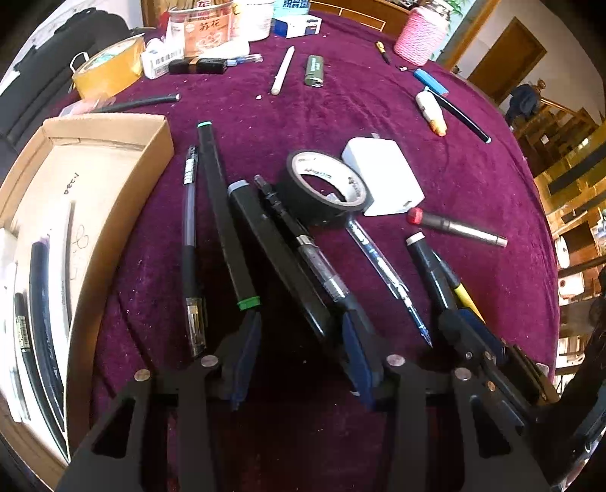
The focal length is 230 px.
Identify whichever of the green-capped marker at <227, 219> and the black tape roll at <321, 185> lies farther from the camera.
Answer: I'd go with the black tape roll.
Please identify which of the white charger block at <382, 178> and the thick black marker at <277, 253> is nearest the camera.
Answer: The thick black marker sits closer.
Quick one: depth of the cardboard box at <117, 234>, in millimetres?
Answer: Somewhere near 106 millimetres.
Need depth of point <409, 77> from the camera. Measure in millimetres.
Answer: Looks like 284 millimetres.
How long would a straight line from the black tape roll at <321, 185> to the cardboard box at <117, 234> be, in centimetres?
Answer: I get 14.4 centimetres.
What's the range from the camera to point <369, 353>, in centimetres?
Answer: Close to 8.0 centimetres.
